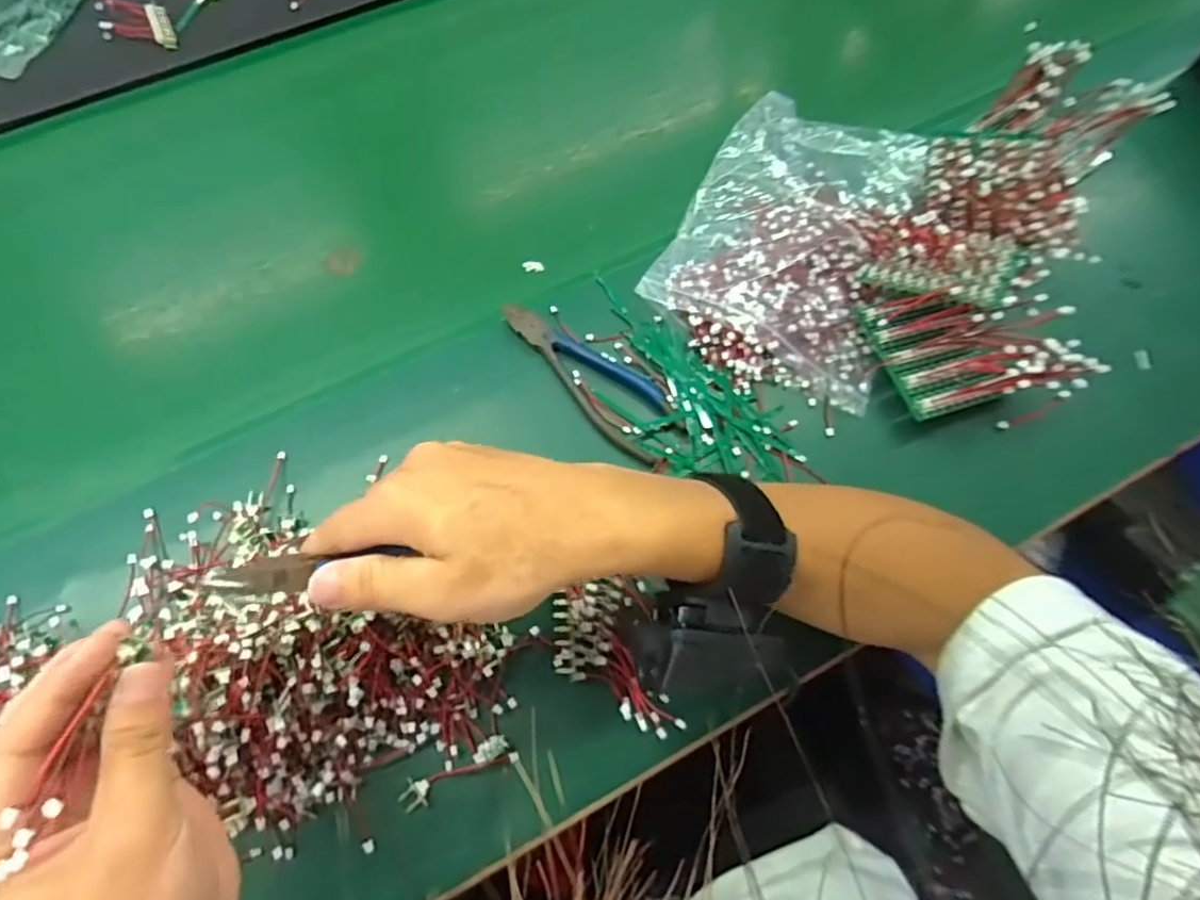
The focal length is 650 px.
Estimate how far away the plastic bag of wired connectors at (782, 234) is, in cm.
47.1
